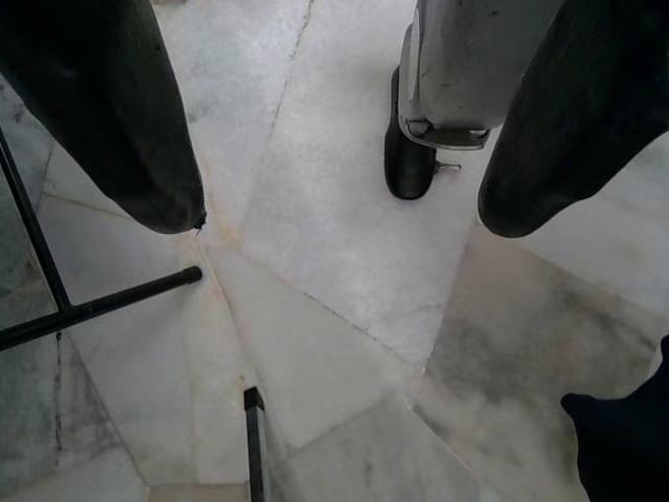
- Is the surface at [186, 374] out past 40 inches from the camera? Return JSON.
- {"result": false}
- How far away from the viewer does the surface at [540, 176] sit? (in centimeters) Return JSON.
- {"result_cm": 7.7}
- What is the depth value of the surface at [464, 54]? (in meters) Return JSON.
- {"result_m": 0.170}
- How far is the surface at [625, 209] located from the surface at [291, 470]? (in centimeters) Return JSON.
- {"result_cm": 57.8}
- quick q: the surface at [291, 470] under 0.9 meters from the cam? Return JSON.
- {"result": true}
